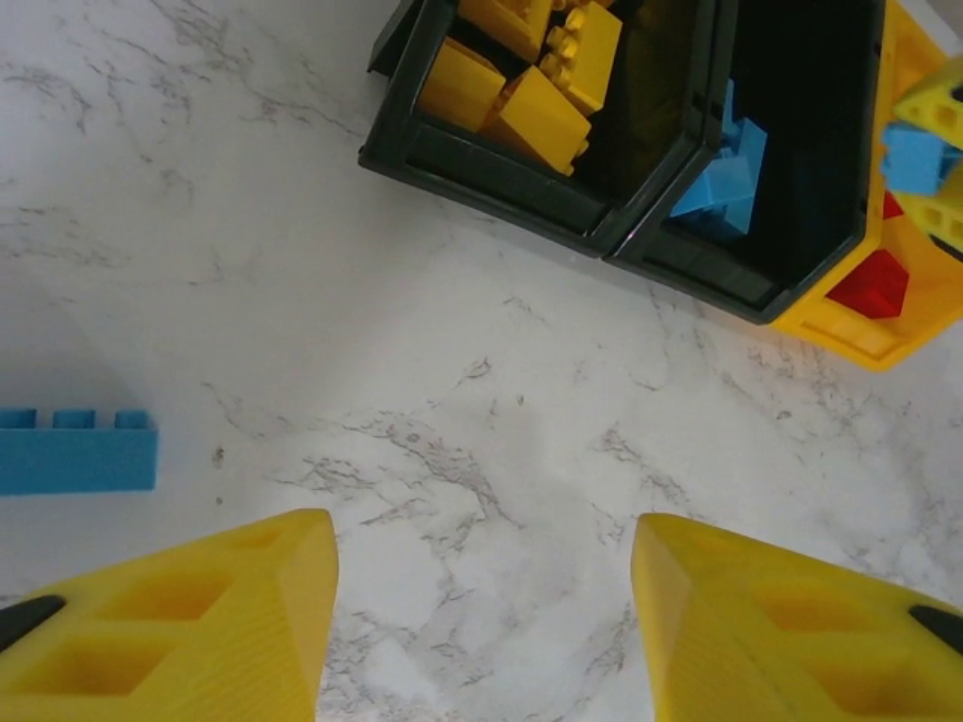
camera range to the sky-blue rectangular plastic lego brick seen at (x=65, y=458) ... 17.1 centimeters
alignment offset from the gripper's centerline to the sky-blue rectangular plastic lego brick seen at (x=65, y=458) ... left by 12.4 centimeters, down by 3.7 centimeters
